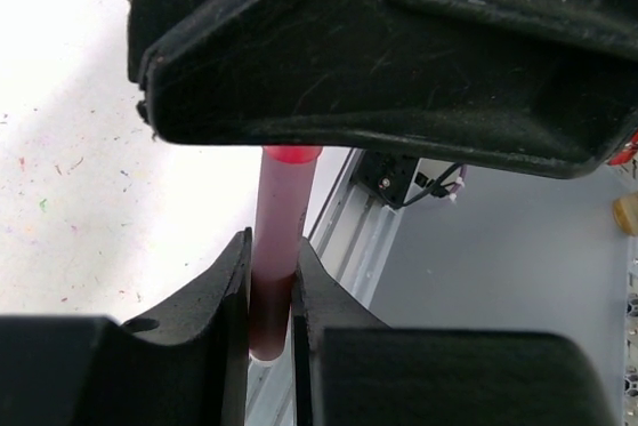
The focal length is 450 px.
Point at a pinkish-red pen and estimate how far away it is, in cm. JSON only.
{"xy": [281, 200], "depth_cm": 10.1}
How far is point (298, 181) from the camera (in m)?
0.098
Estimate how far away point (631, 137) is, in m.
0.077
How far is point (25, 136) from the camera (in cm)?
36.7
